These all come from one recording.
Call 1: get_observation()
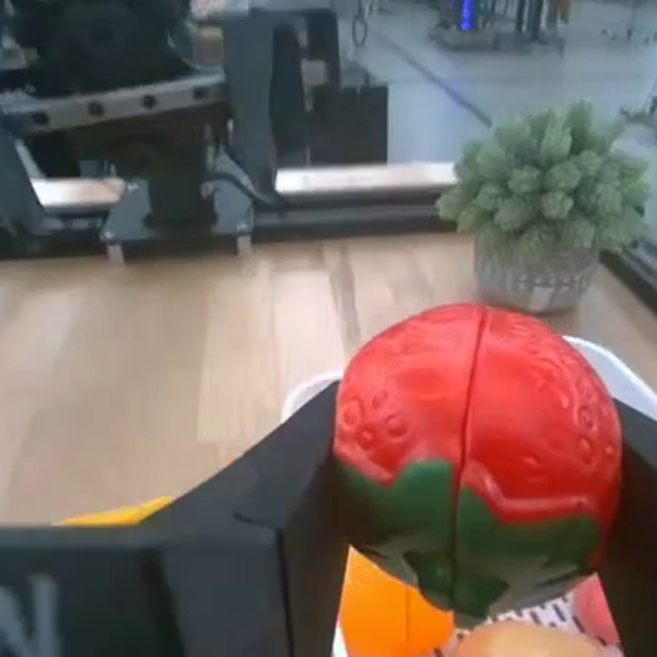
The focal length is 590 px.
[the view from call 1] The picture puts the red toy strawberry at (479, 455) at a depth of 2.8 in.
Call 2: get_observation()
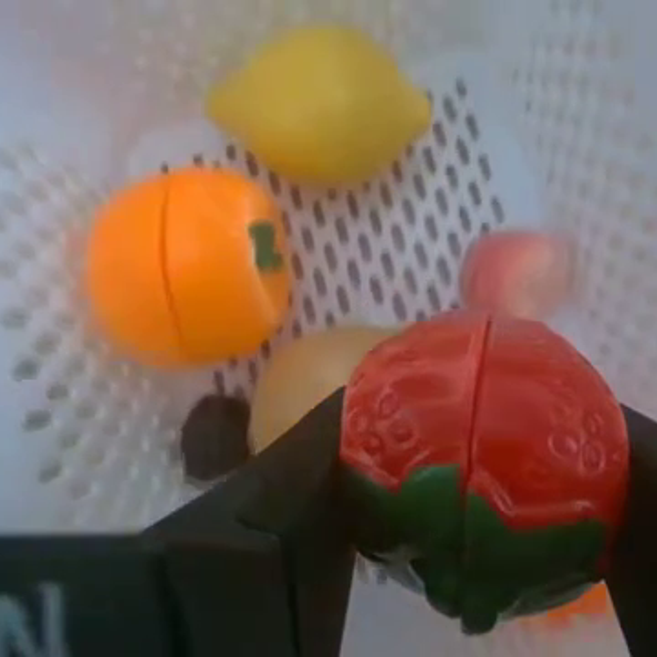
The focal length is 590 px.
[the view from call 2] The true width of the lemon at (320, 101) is 1.7 in.
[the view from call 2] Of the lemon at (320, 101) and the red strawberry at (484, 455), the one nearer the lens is the red strawberry.
